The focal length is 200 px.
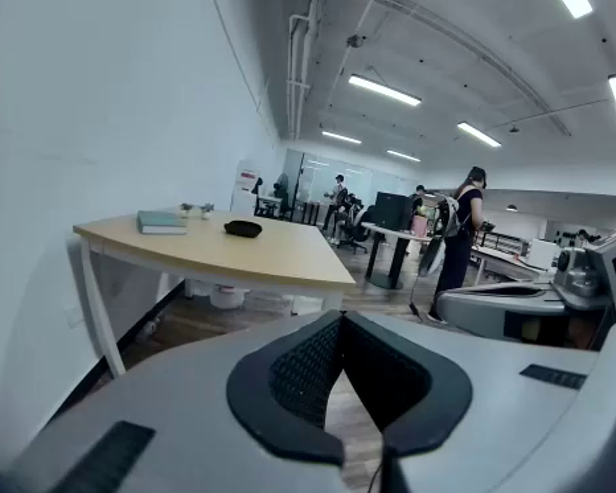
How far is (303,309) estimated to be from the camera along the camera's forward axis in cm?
186.7

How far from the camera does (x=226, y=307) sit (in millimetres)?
1667

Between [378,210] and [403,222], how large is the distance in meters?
0.396

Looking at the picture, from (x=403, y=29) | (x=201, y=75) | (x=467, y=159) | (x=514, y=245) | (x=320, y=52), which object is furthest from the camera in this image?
(x=467, y=159)

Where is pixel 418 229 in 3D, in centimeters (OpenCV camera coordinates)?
(146.6, -19.5, 240.9)

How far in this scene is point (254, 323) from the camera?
5.145 ft

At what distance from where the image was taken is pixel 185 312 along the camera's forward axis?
1474 mm

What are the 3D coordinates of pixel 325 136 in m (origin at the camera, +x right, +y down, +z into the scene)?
(0.433, -3.083, 5.074)

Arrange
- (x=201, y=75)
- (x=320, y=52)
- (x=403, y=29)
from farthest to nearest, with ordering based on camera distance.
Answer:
(x=320, y=52) > (x=403, y=29) > (x=201, y=75)

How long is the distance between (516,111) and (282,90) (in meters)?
5.125

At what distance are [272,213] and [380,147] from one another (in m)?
3.541

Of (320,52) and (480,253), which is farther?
(320,52)

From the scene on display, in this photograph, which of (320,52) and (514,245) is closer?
(320,52)

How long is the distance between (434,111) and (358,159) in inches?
92.91

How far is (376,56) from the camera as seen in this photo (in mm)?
2405

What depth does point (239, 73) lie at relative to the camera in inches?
65.13

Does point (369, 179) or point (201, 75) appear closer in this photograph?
point (201, 75)

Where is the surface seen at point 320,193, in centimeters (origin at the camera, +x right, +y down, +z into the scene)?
(31.6, -141.1, 521.9)

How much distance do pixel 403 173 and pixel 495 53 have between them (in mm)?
3777

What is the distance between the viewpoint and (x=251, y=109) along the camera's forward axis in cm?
247.9

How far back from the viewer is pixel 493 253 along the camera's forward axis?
1.765 m

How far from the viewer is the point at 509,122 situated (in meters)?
2.570

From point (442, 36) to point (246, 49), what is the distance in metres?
2.765
